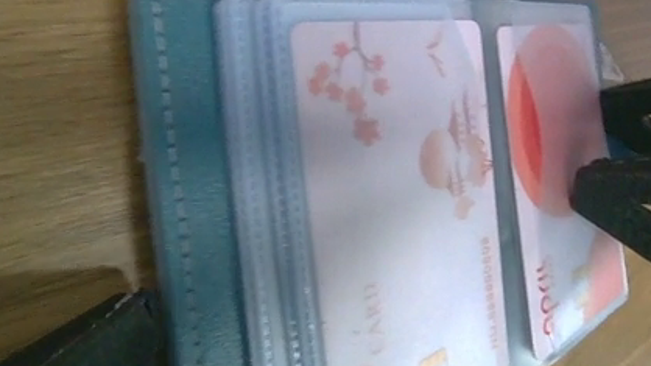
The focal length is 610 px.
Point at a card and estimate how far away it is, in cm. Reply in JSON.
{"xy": [572, 262], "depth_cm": 17.5}
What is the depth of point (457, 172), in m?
0.14
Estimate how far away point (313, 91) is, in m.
0.11
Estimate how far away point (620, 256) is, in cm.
19.9
